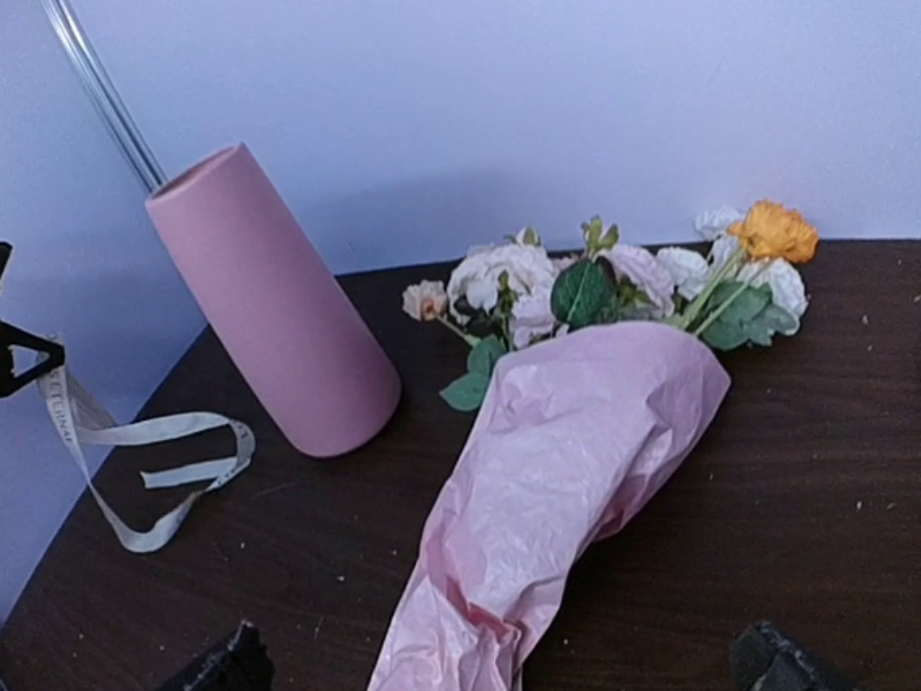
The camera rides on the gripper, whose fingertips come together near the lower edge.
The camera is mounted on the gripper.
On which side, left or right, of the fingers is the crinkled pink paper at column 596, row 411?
The answer is right.
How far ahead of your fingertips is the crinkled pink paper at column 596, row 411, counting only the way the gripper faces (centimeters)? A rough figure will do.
That'd be 20 centimeters.
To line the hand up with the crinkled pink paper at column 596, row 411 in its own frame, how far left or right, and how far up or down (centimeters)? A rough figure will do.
Go 5 centimeters to the right and 5 centimeters down.
